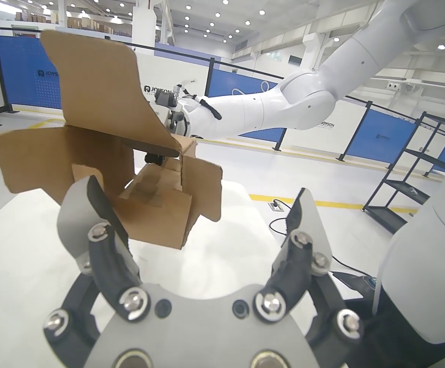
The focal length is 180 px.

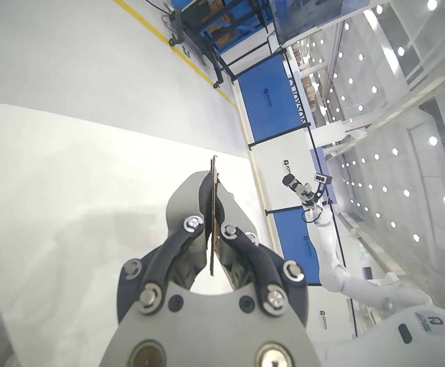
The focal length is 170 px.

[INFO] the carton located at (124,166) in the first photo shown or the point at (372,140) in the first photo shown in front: the carton located at (124,166) in the first photo shown
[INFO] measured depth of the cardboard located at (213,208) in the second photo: 12 cm
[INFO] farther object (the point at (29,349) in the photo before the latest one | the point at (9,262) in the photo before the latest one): the point at (9,262) in the photo before the latest one
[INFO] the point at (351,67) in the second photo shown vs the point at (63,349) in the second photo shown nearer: the point at (63,349) in the second photo shown
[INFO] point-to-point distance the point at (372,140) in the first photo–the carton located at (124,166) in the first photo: 445 cm
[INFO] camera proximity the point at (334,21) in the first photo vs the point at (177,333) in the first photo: the point at (177,333) in the first photo
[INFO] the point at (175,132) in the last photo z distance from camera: 148 cm
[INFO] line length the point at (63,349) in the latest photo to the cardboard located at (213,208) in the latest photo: 23 cm
